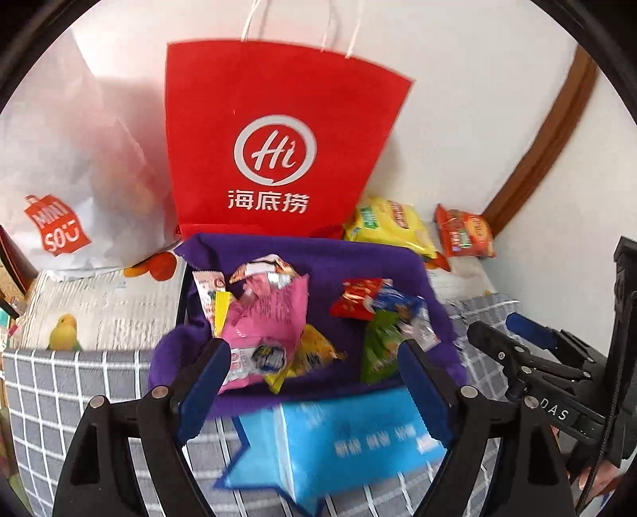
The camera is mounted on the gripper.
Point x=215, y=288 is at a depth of 25 centimetres.
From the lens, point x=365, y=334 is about 27 centimetres away.
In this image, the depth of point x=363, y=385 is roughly 25 centimetres.
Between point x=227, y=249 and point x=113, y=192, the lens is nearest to point x=113, y=192.
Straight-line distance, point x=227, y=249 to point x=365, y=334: 20 centimetres.
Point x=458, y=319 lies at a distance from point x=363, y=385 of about 21 centimetres.
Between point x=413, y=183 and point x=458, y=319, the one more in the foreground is point x=458, y=319.
